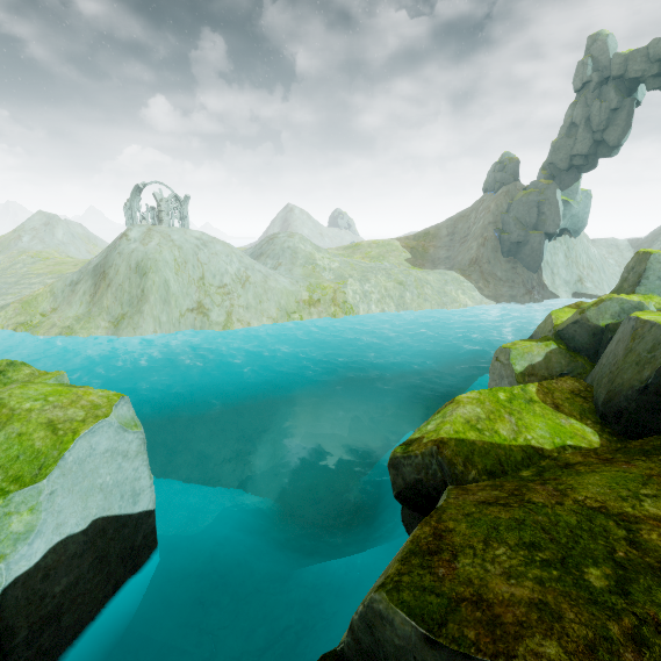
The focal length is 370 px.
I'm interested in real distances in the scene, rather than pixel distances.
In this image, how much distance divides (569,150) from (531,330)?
23691mm

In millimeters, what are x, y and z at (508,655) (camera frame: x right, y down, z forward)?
(1529, 2802, 3276)

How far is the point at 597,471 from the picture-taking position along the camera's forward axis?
613 centimetres

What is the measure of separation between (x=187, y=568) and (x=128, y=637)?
2275 millimetres

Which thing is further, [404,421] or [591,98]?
[591,98]

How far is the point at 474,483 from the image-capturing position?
6694 mm

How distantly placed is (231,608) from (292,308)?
90.5 ft

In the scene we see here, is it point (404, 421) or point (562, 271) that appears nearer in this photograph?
point (404, 421)

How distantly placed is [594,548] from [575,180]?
57.1m

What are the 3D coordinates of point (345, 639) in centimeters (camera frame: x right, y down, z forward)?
(20, 431, 524)

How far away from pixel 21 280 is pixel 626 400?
193 feet

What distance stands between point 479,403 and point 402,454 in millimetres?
2260

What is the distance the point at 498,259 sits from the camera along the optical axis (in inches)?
1937

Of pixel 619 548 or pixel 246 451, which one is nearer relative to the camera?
pixel 619 548

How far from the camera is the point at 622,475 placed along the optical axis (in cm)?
584

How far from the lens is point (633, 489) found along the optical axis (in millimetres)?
5510

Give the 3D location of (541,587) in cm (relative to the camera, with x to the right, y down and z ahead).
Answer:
(211, 256, 380)

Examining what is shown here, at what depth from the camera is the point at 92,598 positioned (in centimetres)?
791

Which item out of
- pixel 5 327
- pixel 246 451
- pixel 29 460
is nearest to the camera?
pixel 29 460

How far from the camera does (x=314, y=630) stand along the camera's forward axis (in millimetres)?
10038

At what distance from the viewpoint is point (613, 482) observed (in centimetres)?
571

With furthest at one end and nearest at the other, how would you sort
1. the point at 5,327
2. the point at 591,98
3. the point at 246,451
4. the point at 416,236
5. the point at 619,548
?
the point at 416,236 > the point at 591,98 > the point at 5,327 > the point at 246,451 > the point at 619,548

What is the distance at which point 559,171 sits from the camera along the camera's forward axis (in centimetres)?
4926
